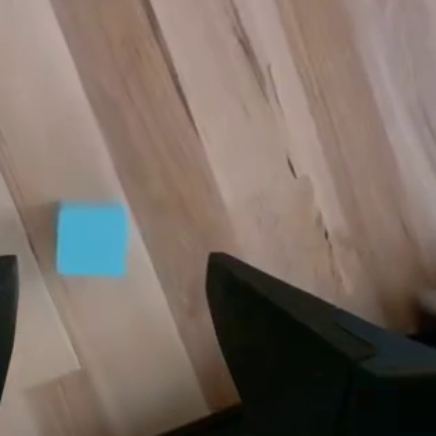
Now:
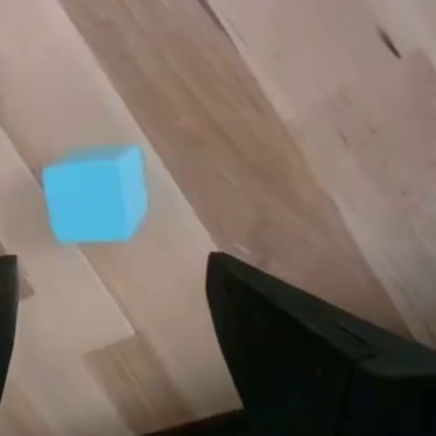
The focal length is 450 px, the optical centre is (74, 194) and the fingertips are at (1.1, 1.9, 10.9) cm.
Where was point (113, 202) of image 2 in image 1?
[118, 243]
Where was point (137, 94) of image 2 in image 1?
[126, 163]
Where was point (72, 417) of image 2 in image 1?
out of view
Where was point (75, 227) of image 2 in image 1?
[78, 260]
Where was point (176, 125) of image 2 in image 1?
[152, 193]
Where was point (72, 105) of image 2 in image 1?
[70, 161]
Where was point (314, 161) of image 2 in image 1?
[239, 235]
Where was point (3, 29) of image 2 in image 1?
[24, 85]
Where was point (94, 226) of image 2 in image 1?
[97, 262]
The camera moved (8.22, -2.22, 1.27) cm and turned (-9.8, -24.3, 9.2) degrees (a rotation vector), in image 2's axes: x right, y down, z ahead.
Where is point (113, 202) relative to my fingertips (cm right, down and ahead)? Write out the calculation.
In image 1: (118, 243)
Lens distortion: small
Without the rotation = (118, 243) rotated by (9.8, 24.3, -9.2) degrees = (334, 141)
Shift in x = 334 - 113 = 221 px
Pixels from centre = 334 - 74 = 260 px
Depth = (focal length * move right - pixels from centre * move ahead) / shift = (450 * 8.22 - 260 * 1.27) / 221 = (3699 - 330.2) / 221 = 3368.8 / 221 = 15.2 cm
Right of the camera = (x - centre x) * depth / focal length = (113 - 74) * 15.2 / 450 = 1.3 cm
Down from the camera = (y - centre y) * depth / focal length = (202 - 194) * 15.2 / 450 = 0.3 cm
From the fingertips = (right, down, depth) - fingertips = (1.3, 0.3, 15.2) - (1.1, 1.9, 10.9) = (0.2, -1.6, 4.3) cm
Is that point where the fingertips would close? no
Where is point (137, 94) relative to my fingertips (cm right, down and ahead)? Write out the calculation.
In image 1: (126, 163)
Lens distortion: small
Without the rotation = (126, 163) rotated by (9.8, 24.3, -9.2) degrees = (334, 45)
Shift in x = 334 - 137 = 197 px
Pixels from centre = 334 - 74 = 260 px
Depth = (focal length * move right - pixels from centre * move ahead) / shift = (450 * 8.22 - 260 * 1.27) / 197 = (3699 - 330.2) / 197 = 3368.8 / 197 = 17.1 cm
Right of the camera = (x - centre x) * depth / focal length = (137 - 74) * 17.1 / 450 = 2.4 cm
Down from the camera = (y - centre y) * depth / focal length = (94 - 194) * 17.1 / 450 = -3.8 cm
From the fingertips = (right, down, depth) - fingertips = (2.4, -3.8, 17.1) - (1.1, 1.9, 10.9) = (1.3, -5.7, 6.2) cm
Is that point where the fingertips would close? no
